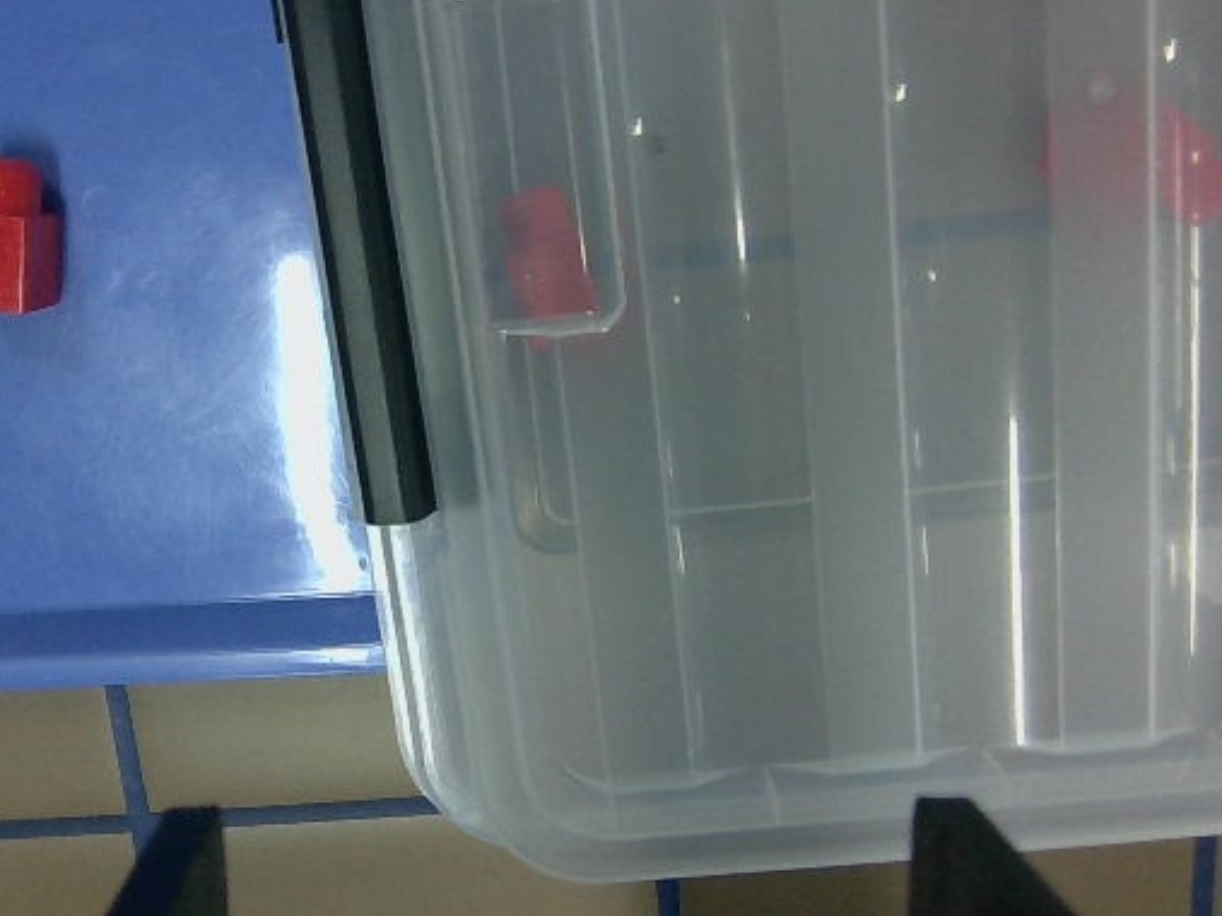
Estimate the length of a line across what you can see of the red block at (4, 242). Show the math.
Physical size ≈ 5.8 cm
Edges: (4, 160), (4, 312)
Size in pixels = 312 − 160 = 152 px
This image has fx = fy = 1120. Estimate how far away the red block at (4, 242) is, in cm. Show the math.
Distance = focal length × physical size ÷ size in pixels = 1120 × 5.8 ÷ 152 = 42.7 cm
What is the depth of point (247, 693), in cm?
49.5
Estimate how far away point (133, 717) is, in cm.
50.1
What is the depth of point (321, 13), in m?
0.26
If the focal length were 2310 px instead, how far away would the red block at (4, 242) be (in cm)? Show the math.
Distance = focal length × physical size ÷ size in pixels = 2310 × 5.8 ÷ 152 = 88.1 cm
